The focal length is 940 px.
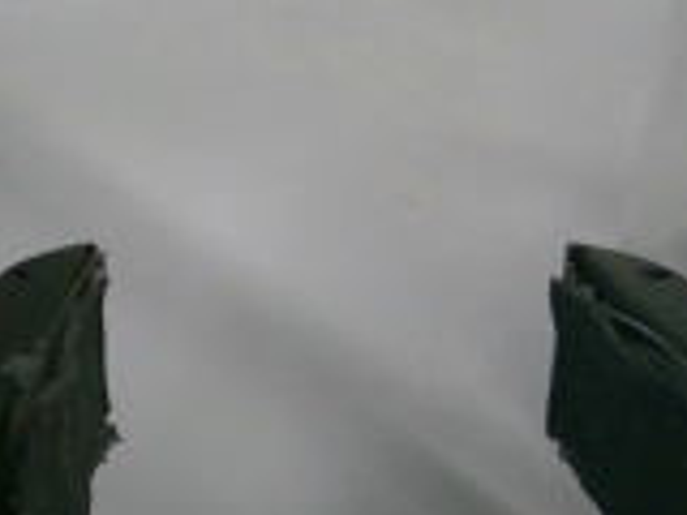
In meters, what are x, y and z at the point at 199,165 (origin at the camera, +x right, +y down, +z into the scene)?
(-0.031, -0.020, 0.200)

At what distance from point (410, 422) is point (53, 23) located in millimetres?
151

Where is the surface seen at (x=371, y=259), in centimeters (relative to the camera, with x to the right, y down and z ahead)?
(0.5, 0.0, 17.9)

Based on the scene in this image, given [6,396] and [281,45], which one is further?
[281,45]

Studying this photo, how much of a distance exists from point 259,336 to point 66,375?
0.088 metres

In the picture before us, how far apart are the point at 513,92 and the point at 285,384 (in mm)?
90

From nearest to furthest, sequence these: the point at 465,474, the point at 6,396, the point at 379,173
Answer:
the point at 6,396, the point at 465,474, the point at 379,173

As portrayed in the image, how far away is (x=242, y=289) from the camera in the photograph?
17.6 cm

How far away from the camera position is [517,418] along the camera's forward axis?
15.4 centimetres

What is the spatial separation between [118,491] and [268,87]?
4.15 inches

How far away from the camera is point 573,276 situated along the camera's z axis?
99mm

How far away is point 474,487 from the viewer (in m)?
0.146

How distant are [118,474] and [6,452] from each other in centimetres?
8.4

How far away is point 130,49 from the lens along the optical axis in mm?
230

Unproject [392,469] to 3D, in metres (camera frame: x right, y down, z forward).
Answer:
(0.007, 0.033, 0.148)

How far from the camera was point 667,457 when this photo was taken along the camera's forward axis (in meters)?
0.080

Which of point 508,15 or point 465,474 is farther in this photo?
point 508,15

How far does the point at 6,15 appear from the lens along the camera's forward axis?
245mm

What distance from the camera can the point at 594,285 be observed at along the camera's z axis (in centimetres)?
9.5

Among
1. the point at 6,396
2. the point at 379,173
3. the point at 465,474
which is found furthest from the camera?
the point at 379,173

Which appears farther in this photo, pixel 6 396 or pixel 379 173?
pixel 379 173

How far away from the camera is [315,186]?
0.194 meters
